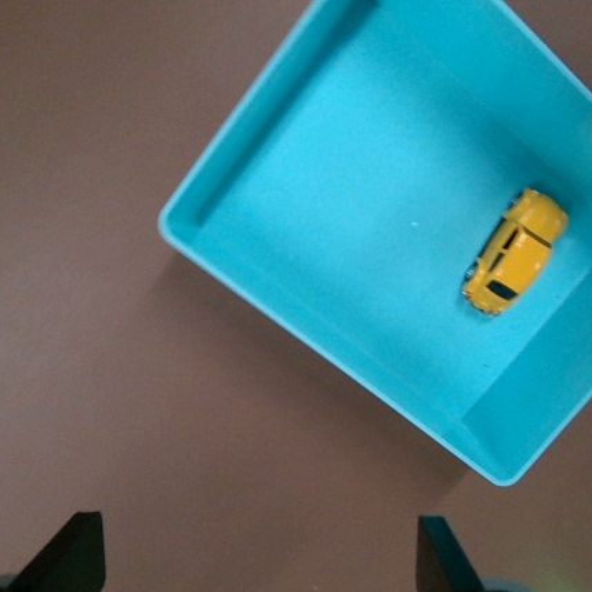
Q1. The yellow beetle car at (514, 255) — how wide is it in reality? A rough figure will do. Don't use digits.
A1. five centimetres

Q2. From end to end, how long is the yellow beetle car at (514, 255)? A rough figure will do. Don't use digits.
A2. eleven centimetres

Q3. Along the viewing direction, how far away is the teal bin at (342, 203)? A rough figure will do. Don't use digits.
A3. forty-four centimetres

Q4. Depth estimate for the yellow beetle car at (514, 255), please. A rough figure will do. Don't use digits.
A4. forty-three centimetres

